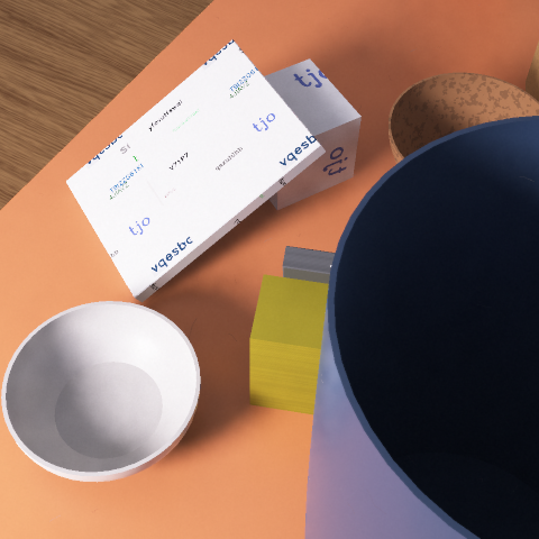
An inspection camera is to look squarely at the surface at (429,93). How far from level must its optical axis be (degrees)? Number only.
17
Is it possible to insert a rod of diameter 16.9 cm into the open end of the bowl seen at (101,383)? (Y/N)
N
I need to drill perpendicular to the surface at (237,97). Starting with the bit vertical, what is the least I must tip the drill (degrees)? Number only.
28
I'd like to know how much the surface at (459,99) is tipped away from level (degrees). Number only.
69
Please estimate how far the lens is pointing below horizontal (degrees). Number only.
54
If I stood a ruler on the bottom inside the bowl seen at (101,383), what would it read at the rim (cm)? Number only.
2.5
